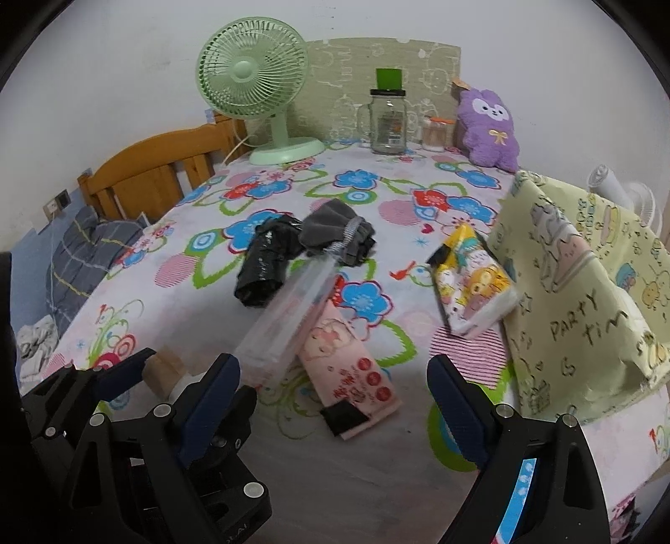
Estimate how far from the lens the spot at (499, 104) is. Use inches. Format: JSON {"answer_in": 14.9}
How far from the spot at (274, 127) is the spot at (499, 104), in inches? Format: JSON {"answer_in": 20.1}
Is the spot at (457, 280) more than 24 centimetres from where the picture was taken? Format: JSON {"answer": false}
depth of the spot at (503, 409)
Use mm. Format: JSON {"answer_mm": 65}
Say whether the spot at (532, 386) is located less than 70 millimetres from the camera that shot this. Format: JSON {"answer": false}
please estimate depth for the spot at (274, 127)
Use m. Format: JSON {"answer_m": 0.468}
